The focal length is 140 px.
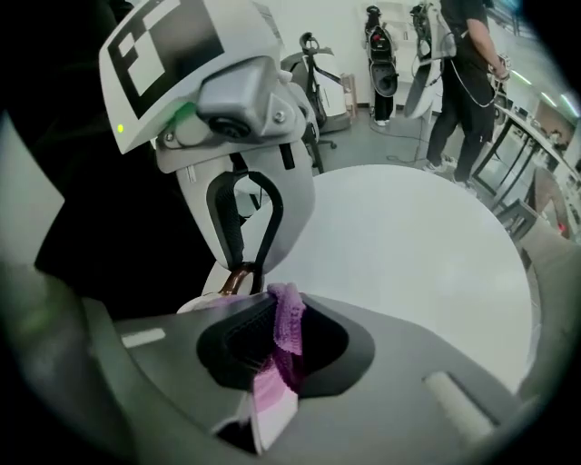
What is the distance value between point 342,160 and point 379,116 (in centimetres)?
121.3

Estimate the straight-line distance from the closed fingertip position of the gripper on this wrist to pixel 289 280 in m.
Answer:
0.071

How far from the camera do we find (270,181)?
0.323 feet

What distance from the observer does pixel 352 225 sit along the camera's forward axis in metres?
0.186

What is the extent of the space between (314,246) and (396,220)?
0.123m

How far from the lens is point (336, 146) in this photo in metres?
1.550

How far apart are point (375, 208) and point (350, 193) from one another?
0.155ft

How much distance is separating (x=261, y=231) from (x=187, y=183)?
14.8cm

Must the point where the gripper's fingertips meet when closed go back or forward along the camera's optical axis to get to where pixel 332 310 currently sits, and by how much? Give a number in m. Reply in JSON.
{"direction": "back", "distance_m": 0.045}

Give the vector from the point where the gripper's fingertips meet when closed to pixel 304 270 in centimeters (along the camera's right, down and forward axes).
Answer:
(2.5, 0.6, 7.0)

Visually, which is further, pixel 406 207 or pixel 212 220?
pixel 406 207

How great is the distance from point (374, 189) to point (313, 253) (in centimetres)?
14.6

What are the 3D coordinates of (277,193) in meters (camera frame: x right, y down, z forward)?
(-0.010, -0.024, 0.102)

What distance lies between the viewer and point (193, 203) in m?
0.101

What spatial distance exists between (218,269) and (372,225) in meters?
0.249

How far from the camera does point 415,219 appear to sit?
0.155 metres

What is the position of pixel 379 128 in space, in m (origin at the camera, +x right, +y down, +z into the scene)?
(1.321, -1.454, 1.588)

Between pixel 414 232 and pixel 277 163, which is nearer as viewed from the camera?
pixel 277 163

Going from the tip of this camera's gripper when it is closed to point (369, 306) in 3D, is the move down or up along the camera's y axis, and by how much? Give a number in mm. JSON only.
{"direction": "down", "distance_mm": 37}

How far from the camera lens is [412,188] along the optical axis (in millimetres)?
177

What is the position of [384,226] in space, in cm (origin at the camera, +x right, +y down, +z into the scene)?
(12.9, 0.1, 16.8)

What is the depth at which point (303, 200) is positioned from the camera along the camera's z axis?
0.339ft

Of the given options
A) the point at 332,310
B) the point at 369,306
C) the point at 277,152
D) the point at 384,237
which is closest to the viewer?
the point at 332,310

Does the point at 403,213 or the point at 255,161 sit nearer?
the point at 255,161

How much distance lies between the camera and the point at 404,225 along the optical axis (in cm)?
15.7

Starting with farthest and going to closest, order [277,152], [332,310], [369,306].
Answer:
[369,306] → [277,152] → [332,310]

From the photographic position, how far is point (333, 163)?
55.17 inches
